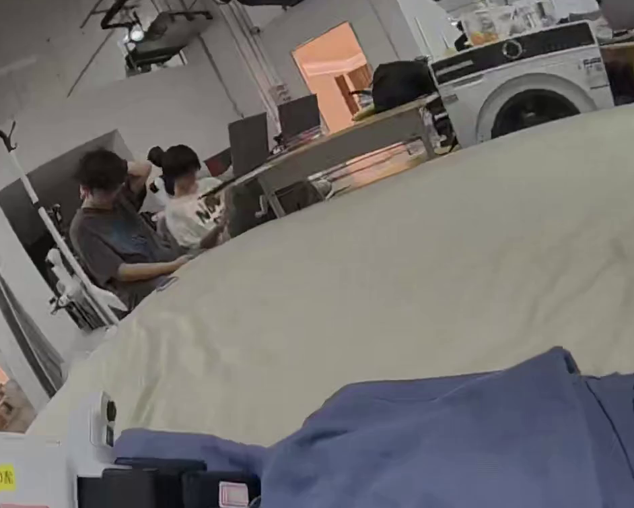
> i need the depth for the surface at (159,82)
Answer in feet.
Roughly 18.2 ft
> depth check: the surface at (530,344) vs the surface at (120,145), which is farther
The surface at (120,145)
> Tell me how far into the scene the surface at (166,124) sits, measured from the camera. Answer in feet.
Roughly 17.9 ft
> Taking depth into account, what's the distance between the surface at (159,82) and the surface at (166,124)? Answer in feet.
Roughly 2.7 ft
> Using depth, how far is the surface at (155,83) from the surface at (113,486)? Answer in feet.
Roughly 21.4 ft
